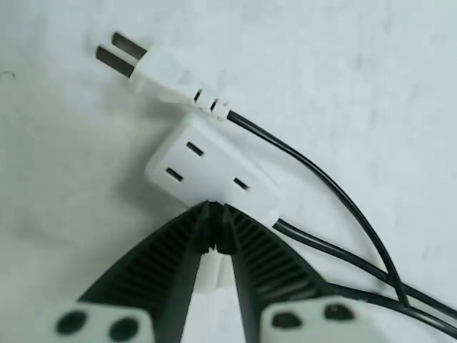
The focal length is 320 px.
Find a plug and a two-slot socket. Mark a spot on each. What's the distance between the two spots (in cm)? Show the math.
Plug: pixel (159, 75), depth: about 12.0 cm
Two-slot socket: pixel (189, 146), depth: about 13.3 cm
Difference across the image: about 2.7 cm
Depth difference = 13.3 - 12.0 = 1.3 cm
Total distance = sqrt(difference across the image^2 + depth difference^2) = sqrt(2.7^2 + 1.3^2) = 3.0 cm
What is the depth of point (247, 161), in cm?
13.7
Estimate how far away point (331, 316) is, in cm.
7.6
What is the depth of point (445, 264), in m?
0.18
